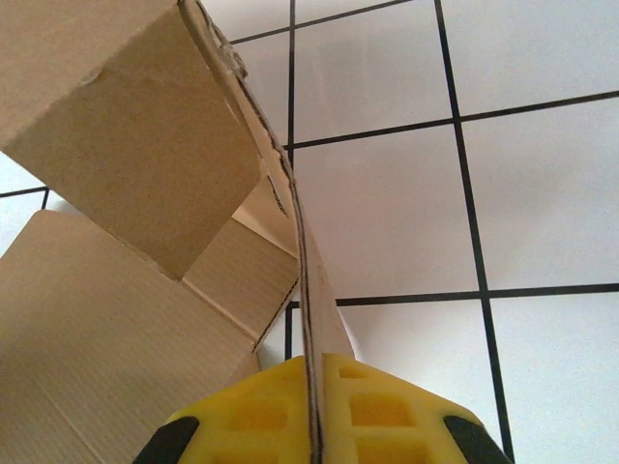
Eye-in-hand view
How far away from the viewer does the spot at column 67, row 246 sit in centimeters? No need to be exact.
Depth: 27 cm.

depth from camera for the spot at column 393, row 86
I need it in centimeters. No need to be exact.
It's 24 cm away.

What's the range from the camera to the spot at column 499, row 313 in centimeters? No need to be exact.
Roughly 18 cm from the viewpoint.

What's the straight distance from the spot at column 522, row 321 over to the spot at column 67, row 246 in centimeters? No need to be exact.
That's roughly 29 cm.

